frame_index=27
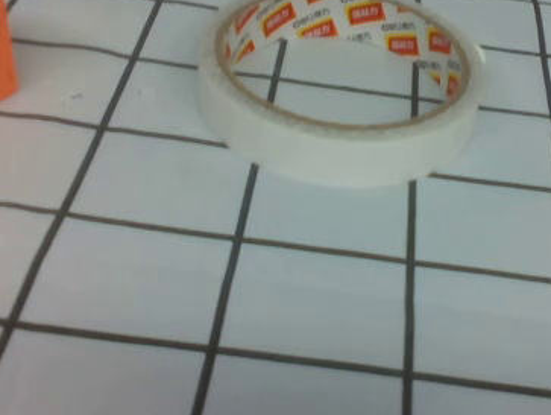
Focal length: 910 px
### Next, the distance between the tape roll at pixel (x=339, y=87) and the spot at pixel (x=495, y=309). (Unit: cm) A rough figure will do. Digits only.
11

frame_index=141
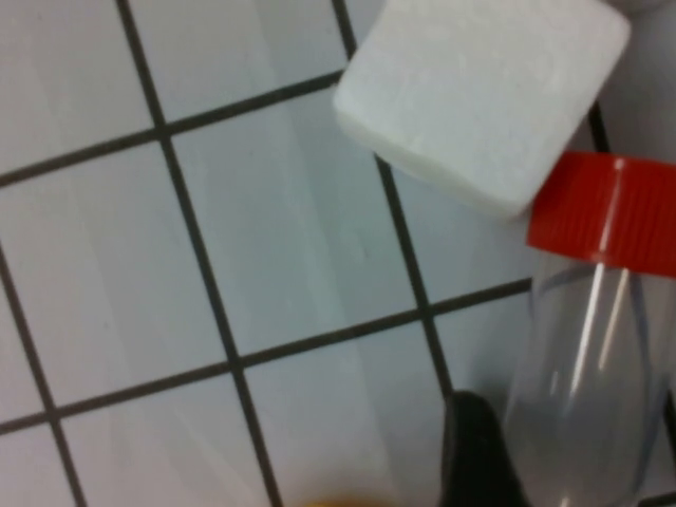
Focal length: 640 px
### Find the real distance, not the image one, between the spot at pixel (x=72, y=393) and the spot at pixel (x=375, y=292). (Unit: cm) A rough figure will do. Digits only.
8

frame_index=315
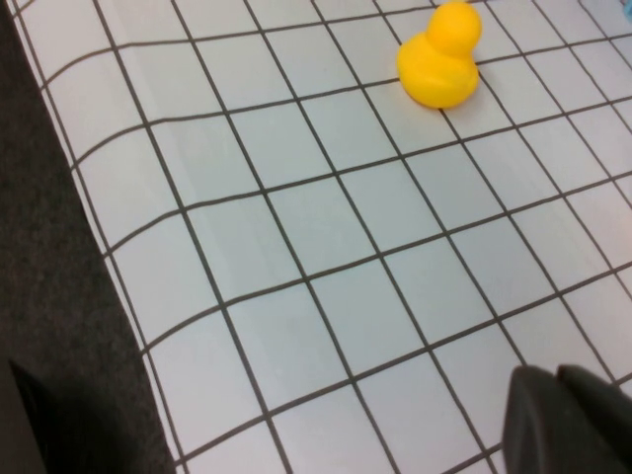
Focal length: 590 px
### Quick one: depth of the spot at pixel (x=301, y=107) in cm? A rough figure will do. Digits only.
30

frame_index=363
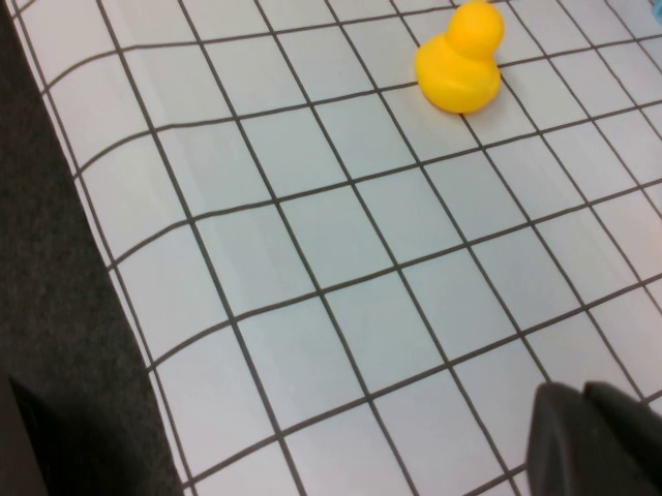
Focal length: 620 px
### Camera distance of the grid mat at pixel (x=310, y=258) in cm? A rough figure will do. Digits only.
26

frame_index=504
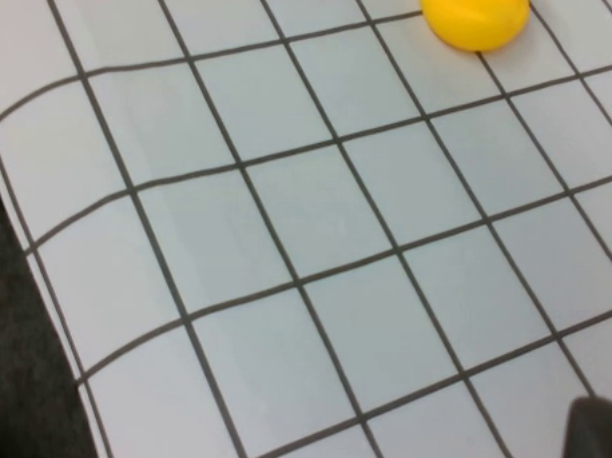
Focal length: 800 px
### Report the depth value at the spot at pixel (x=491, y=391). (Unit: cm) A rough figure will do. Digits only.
26

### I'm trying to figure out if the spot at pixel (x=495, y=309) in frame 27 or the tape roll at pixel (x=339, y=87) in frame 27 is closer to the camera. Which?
spot at pixel (x=495, y=309) in frame 27

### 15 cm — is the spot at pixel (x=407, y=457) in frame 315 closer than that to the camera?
No

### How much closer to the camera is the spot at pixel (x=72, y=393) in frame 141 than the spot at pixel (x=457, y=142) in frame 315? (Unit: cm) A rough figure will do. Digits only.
15

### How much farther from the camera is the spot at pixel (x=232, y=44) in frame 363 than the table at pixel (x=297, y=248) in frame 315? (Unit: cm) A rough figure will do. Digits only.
5

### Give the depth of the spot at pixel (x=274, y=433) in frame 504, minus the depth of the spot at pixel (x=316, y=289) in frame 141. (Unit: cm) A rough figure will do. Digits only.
7

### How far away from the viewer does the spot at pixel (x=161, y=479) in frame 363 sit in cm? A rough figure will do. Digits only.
103

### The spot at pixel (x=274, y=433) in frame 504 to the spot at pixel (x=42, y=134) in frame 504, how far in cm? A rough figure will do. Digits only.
12

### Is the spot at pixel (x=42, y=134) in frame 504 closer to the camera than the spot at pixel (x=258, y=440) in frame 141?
No

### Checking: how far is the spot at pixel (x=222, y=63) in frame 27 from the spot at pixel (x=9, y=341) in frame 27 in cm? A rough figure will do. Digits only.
12

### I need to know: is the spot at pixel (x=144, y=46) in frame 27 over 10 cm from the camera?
Yes

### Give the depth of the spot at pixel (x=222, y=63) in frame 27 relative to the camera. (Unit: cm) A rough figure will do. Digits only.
31

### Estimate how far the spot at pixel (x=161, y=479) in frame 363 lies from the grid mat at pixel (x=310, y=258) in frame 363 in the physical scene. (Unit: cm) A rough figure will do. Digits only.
89

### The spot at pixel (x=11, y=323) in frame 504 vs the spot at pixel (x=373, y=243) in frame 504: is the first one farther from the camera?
Yes

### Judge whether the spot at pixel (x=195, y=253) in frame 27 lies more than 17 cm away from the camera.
Yes

